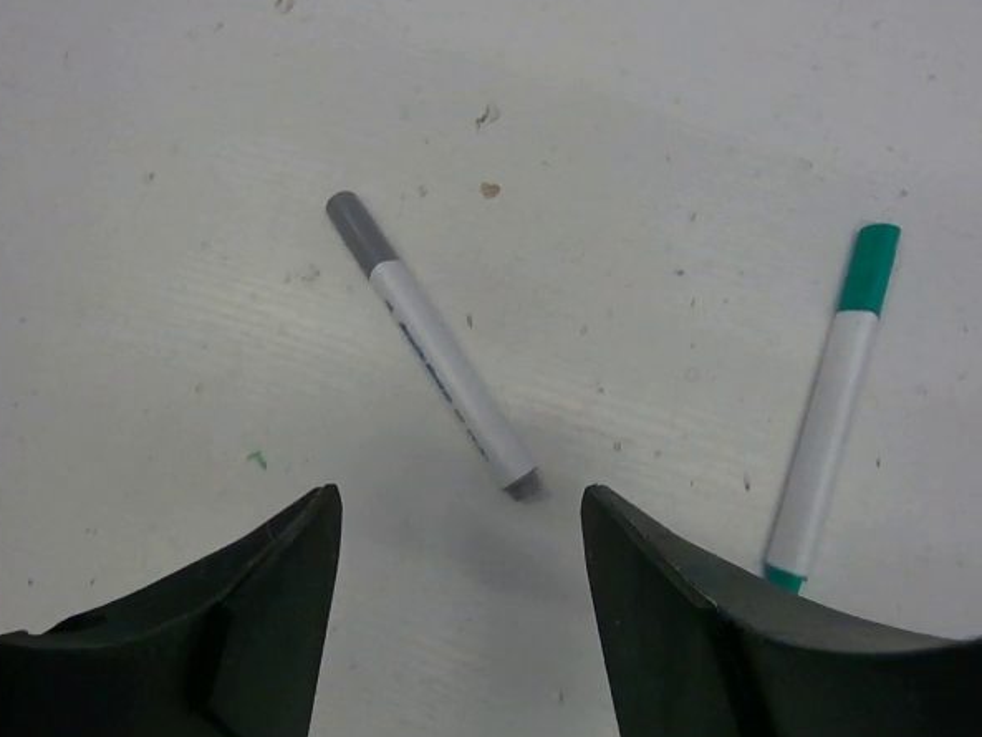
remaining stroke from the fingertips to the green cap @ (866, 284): 3.1 in
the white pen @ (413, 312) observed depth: 8.9 in
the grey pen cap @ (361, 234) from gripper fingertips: 4.4 in
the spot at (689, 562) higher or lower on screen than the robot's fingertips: lower
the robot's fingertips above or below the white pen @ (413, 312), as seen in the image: below
